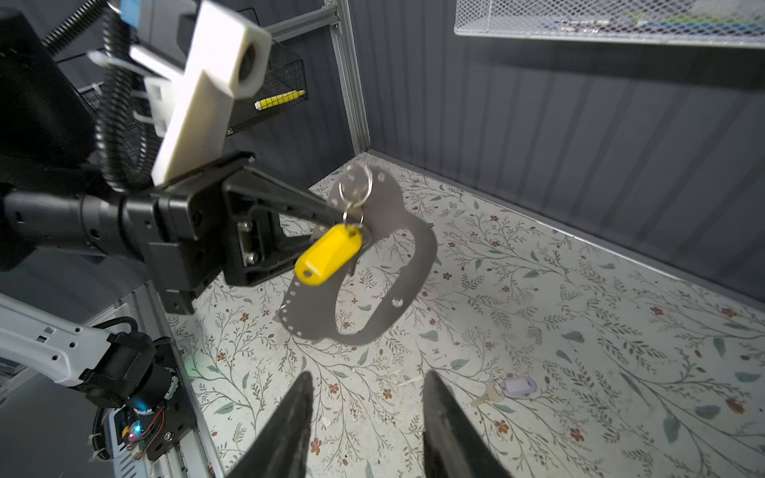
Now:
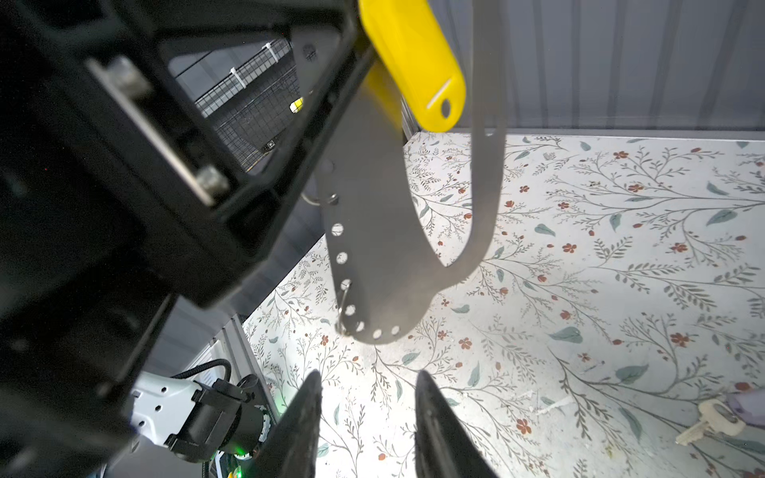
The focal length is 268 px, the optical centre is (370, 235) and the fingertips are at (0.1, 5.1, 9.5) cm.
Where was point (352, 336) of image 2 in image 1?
[272, 318]
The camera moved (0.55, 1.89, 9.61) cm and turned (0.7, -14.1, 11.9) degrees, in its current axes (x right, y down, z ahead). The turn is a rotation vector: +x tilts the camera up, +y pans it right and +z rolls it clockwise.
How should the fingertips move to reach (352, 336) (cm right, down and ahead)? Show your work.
Same point in image 1: (272, 318)
Lens distortion: small, but non-square pixels can throw off triangulation
Depth by eye ~ 11.1 cm
Right of the camera ~ -0.8 cm
Down from the camera ~ 3.9 cm
From the fingertips = (right, down, depth) - fingertips = (-0.8, 3.9, 11.1) - (0.1, 5.1, 9.5) = (-0.9, -1.2, 1.6) cm
Is that point where the fingertips would close? no
